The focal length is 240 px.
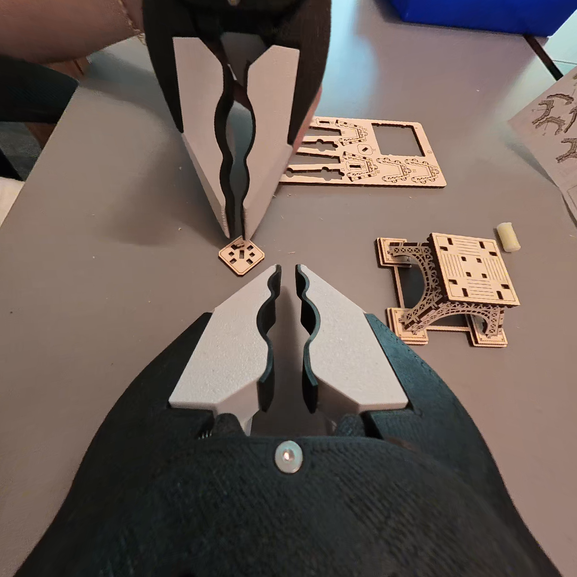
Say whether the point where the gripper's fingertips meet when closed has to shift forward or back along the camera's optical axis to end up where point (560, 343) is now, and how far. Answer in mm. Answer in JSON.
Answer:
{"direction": "forward", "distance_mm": 26}

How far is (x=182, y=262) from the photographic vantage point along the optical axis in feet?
0.56

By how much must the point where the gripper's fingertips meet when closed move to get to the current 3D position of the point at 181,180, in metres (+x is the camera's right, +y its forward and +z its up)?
(-0.088, 0.047, 0.075)

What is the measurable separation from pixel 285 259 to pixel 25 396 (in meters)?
0.17

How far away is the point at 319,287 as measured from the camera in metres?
0.11

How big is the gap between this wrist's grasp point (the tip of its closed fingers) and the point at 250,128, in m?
0.17

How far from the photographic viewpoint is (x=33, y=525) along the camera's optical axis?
4.39 inches

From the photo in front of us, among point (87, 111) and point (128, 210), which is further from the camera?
point (87, 111)

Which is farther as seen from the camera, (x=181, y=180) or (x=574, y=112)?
(x=574, y=112)

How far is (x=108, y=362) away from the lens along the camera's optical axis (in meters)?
0.14

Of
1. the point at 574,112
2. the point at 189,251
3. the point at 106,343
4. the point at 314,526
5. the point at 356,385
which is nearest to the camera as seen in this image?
the point at 314,526

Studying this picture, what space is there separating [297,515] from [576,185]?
36.7 centimetres

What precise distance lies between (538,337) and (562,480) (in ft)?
0.29

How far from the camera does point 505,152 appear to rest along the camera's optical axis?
262 mm

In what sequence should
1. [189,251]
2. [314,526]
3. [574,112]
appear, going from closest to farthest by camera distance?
1. [314,526]
2. [189,251]
3. [574,112]

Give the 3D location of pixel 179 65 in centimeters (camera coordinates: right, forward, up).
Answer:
(-5.6, 12.5, 11.6)

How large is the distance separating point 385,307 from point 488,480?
131mm

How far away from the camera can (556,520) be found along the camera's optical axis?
0.441ft

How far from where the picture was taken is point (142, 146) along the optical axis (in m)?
0.21

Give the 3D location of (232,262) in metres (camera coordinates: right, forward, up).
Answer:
(-0.041, 0.175, 0.019)

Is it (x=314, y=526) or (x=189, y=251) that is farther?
(x=189, y=251)

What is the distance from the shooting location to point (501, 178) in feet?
0.80

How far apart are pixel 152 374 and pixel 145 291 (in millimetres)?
108

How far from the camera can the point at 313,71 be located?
12.3 centimetres

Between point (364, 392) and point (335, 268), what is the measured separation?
4.94 inches

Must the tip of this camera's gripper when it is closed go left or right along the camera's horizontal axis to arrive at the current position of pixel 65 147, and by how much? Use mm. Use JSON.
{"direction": "left", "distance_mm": 184}

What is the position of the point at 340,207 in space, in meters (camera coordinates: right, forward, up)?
(0.044, 0.207, 0.069)
